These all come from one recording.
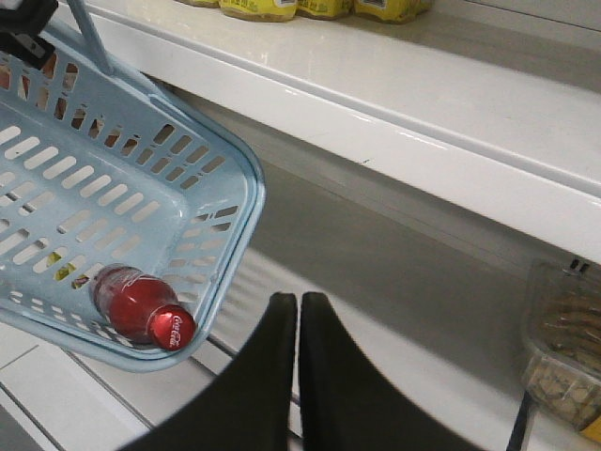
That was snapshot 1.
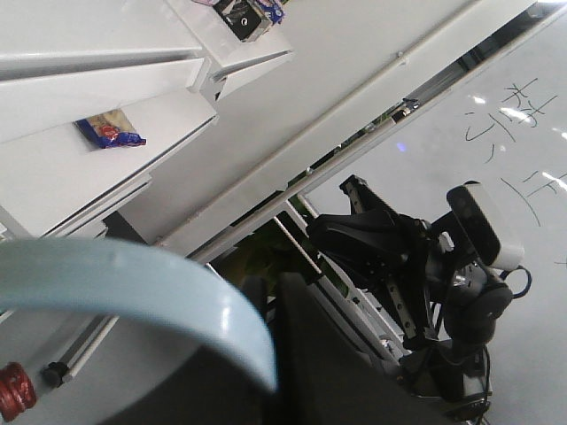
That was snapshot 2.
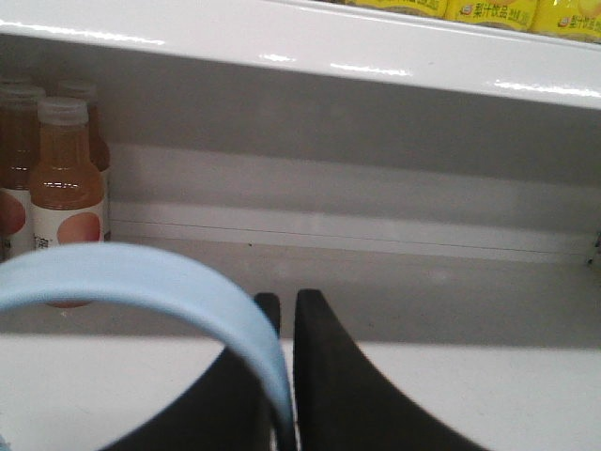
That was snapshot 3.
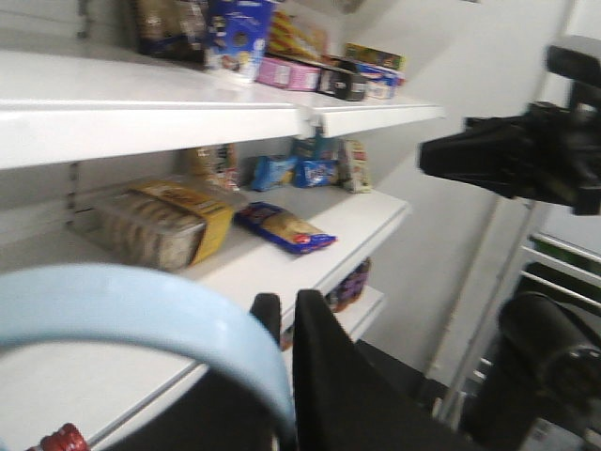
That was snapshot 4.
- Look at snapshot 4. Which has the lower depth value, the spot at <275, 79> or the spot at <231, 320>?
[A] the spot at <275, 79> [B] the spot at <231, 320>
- B
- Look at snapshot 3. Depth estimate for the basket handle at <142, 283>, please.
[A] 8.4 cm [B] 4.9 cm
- A
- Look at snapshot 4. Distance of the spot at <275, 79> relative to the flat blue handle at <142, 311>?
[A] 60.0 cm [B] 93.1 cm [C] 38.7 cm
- A
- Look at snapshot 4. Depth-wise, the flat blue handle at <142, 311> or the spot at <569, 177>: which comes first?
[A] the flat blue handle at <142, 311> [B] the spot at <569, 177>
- A
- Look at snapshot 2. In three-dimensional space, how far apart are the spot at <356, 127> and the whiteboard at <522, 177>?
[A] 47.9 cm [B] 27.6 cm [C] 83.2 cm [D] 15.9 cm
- A
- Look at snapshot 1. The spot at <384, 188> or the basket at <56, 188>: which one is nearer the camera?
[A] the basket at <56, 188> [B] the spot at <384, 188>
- A
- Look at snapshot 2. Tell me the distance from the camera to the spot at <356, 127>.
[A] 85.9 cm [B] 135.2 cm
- B
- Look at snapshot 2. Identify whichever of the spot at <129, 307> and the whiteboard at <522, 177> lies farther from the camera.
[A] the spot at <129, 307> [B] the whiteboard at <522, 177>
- B
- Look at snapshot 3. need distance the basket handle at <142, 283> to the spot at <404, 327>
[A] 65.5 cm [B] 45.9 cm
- B
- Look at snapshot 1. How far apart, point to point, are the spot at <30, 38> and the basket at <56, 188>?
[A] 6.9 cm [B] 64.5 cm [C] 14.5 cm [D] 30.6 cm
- C
